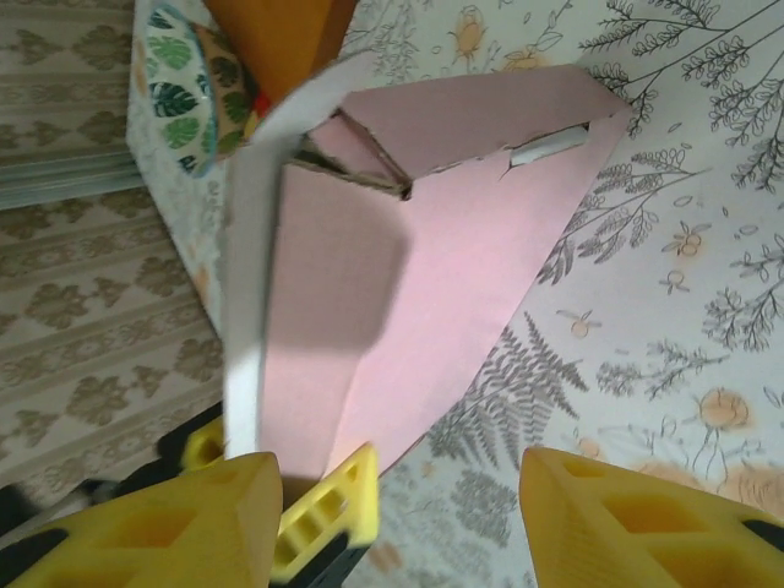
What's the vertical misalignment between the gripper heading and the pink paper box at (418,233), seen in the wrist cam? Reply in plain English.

The pink paper box is 36 millimeters up.

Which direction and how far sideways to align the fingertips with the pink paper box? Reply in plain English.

5 millimeters right, approximately.

